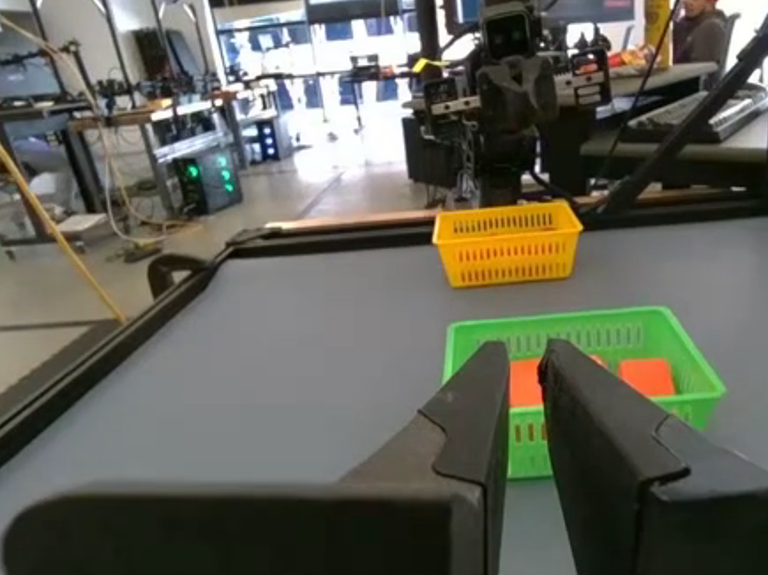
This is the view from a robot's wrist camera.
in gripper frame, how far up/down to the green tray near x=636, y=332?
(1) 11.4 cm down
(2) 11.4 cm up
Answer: (1)
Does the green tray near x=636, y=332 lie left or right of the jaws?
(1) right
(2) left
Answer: (1)
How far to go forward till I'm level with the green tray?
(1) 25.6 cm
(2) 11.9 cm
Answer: (1)
